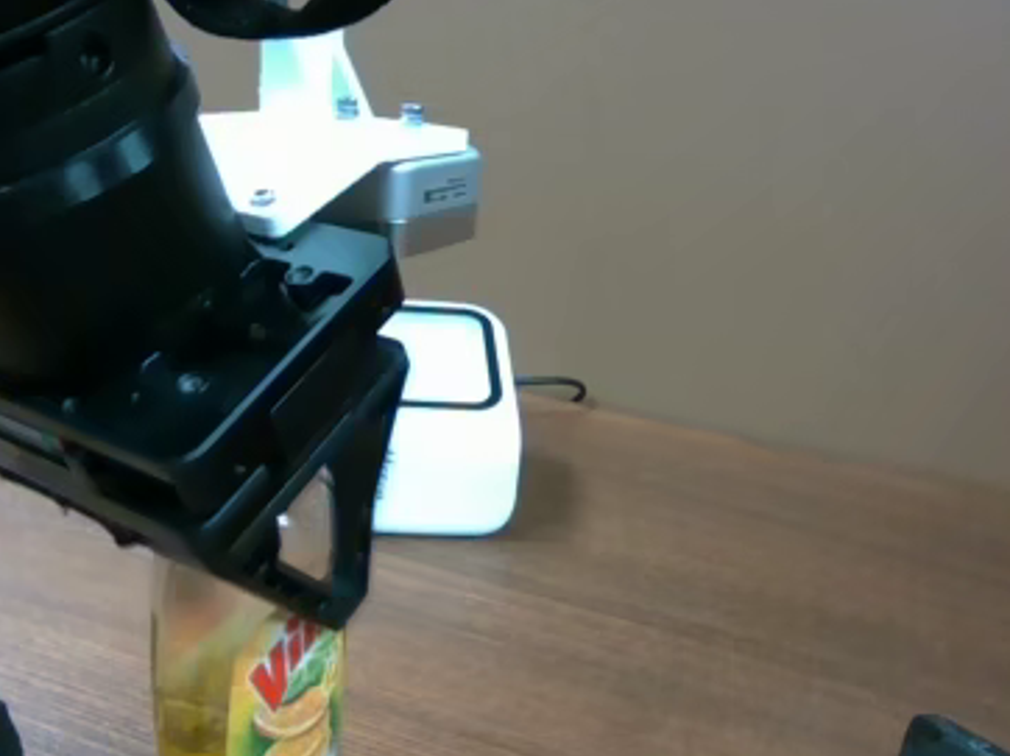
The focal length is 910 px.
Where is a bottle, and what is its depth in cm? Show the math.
Position in the image: (246, 662)
Edge pixels: (157, 732), (338, 732)
Size in the image = 338 - 157 = 181 px
Actual size ~ 5.1 cm
Depth = focal length * actual size / size in the image = 910 * 5.1 / 181 = 25.6 cm
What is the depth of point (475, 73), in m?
0.575
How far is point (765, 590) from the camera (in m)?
0.454
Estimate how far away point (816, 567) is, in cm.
47.6
